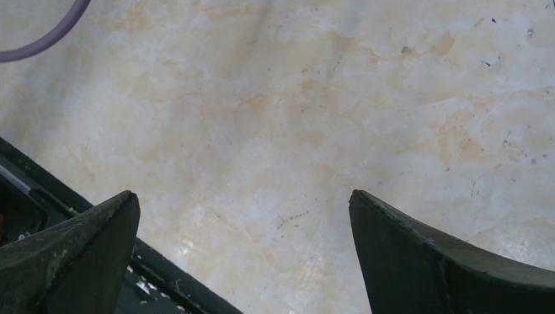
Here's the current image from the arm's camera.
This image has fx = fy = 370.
Would you say the point at (395, 142) lies more than 10 cm from where the camera is? Format: JSON
Answer:
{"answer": true}
Report the depth value at the point at (6, 43). In cm, please. Round it. Format: JSON
Answer:
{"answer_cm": 48}
What is the depth value of the point at (197, 92)? In cm, please. Round it. Format: JSON
Answer:
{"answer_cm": 37}
In this picture, how far from the camera is the point at (340, 265)? In cm, please. Round it. Format: JSON
Answer:
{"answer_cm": 30}
distance camera the point at (411, 258)
In cm, please. Round it. Format: JSON
Answer:
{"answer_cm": 10}
How far does the point at (270, 226) lie from the point of view of this shot? In cm, please. Round it. Format: JSON
Answer:
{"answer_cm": 33}
Tell me the distance between the camera and the point at (401, 217). In cm, please. Round it. Format: JSON
Answer:
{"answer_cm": 11}
